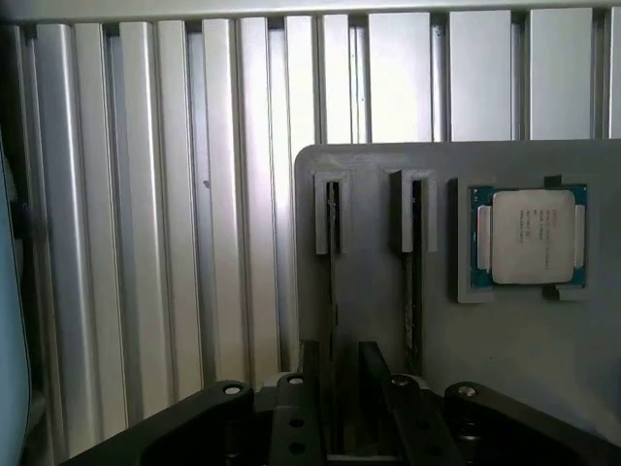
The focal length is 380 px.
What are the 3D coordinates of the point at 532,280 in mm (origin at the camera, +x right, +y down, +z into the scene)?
(101, 19, 171)

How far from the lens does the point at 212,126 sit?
0.625 ft

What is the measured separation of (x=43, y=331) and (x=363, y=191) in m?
0.178

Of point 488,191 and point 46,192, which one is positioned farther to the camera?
point 46,192

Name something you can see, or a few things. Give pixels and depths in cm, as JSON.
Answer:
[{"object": "ribbed aluminium table", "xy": [176, 244], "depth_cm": 19.4}, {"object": "grey holder block", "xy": [485, 350], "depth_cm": 18.7}, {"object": "processor chip", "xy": [533, 236], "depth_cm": 17.0}]

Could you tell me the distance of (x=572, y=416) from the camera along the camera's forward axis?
0.621 ft

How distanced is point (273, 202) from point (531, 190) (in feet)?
0.392

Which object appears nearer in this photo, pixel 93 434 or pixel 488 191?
pixel 488 191

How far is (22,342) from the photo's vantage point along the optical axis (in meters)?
0.161

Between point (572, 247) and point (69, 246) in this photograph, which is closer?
point (572, 247)

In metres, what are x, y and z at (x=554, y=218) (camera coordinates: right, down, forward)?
(0.110, -0.008, 0.169)

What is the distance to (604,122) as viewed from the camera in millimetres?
189

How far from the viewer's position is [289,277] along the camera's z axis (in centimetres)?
19.5

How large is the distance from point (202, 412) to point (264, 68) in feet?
0.526

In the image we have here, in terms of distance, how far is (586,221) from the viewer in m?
0.172

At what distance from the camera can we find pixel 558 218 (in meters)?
0.169

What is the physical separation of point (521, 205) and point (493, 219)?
14 mm

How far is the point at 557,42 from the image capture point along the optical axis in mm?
186
